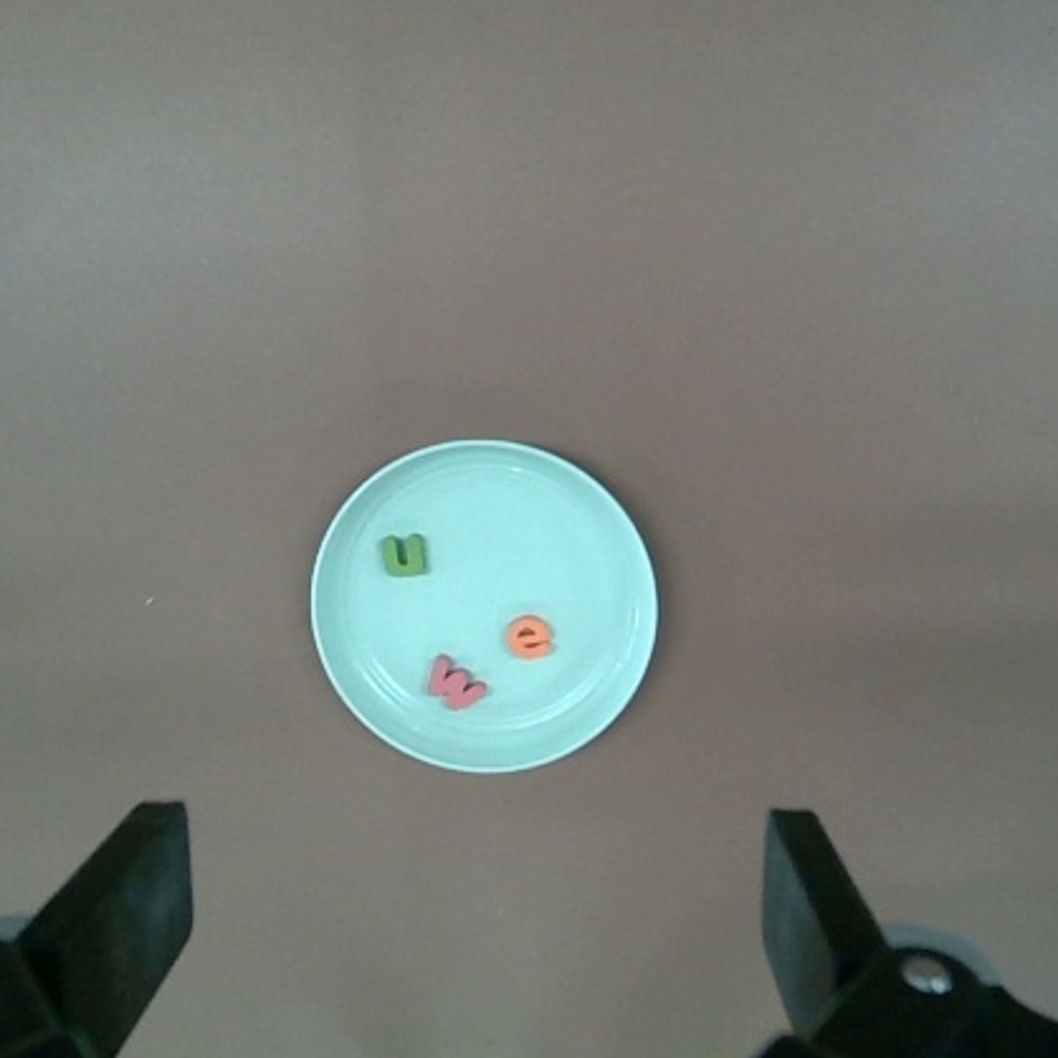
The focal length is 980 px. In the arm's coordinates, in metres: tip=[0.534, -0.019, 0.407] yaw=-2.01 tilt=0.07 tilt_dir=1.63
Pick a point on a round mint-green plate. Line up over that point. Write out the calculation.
Round mint-green plate: at (525, 535)
Going straight down, the gripper lands at: (565, 478)
Offset right in the picture ≈ -0.024 m
Offset up in the picture ≈ -0.036 m
Picture right, in the arm's axes = (cos(yaw), sin(yaw)) = (cos(-2.01), sin(-2.01)) = (-0.425, -0.905)
Picture up, in the arm's axes = (-sin(yaw), cos(yaw)) = (0.905, -0.425)
Move = offset right × picture right + offset up × picture up = -0.024 × (-0.425, -0.905) + (-0.036) × (0.905, -0.425) = (-0.022, 0.037) m
Goal = tip + move = (0.534, -0.019) + (-0.022, 0.037) = (0.512, 0.018) m
Distance to move = √((-0.022)² + 0.037²) = 0.043 m
Already lined up (within 0.02 m)? 0.043 ≥ 0.02, so no
